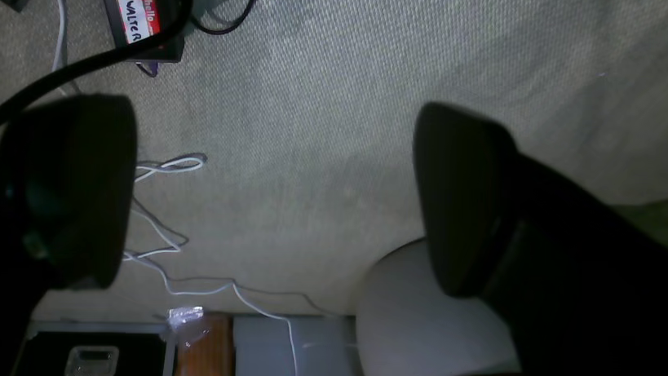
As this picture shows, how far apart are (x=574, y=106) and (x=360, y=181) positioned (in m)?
0.42

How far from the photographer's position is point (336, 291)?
1331mm

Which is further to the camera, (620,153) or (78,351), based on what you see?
(78,351)

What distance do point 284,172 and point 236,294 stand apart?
53.5 cm

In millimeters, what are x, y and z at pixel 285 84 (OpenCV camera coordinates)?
(-86, -179, 762)

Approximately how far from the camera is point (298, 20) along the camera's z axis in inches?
26.69

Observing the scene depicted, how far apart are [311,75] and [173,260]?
0.65 m

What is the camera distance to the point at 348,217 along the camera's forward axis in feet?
3.50

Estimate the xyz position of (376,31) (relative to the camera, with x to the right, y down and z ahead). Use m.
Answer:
(0.064, -0.246, 0.710)

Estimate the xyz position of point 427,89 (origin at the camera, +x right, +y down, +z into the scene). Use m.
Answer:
(0.160, -0.174, 0.810)

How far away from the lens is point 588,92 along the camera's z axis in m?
0.86

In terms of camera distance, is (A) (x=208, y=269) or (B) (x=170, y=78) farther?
(A) (x=208, y=269)

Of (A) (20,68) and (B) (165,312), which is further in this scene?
(B) (165,312)

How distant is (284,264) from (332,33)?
2.230 ft

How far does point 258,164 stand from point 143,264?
503 millimetres

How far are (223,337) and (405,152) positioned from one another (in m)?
0.94

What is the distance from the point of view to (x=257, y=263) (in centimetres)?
117.6

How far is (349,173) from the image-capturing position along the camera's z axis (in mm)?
954

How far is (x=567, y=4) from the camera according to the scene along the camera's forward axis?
0.72 m

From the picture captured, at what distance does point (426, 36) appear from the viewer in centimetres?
73.1

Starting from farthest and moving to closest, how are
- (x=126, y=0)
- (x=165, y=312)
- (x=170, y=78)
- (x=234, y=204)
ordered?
(x=165, y=312), (x=234, y=204), (x=170, y=78), (x=126, y=0)

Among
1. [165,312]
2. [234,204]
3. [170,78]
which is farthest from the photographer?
[165,312]

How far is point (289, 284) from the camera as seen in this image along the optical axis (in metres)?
1.27
